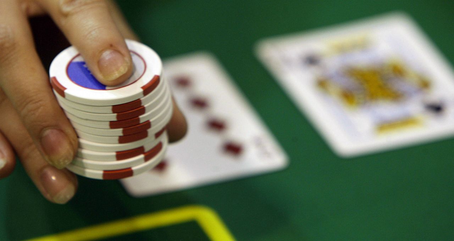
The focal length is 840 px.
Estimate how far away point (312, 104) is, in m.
0.435
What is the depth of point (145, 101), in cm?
29.5
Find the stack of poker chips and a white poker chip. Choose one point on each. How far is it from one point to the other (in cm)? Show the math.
Stack of poker chips: pixel (114, 114), depth ≈ 29.2 cm
White poker chip: pixel (115, 107), depth ≈ 29.0 cm
Gap across the image ≈ 0.2 cm
Depth gap = 29.2 - 29.0 = 0.2 cm
Distance = sqrt(gap across the image^2 + depth gap^2) = sqrt(0.2^2 + 0.2^2) = 0.3 cm
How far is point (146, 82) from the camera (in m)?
0.296
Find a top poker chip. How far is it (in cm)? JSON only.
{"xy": [99, 93], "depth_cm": 29.0}
